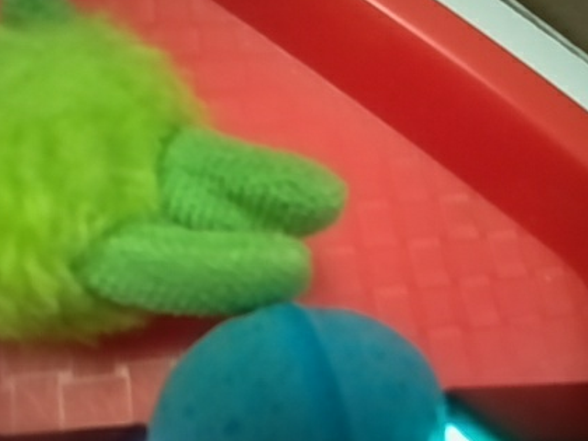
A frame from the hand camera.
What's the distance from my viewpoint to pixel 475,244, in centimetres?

Approximately 8.7 cm.

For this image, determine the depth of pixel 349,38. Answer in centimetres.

8.9 cm from the camera.

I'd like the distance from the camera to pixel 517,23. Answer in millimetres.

I'd say 122 mm.

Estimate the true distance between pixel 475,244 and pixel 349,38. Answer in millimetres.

The distance is about 46 mm.

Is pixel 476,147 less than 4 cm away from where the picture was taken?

No

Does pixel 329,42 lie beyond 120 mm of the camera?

No

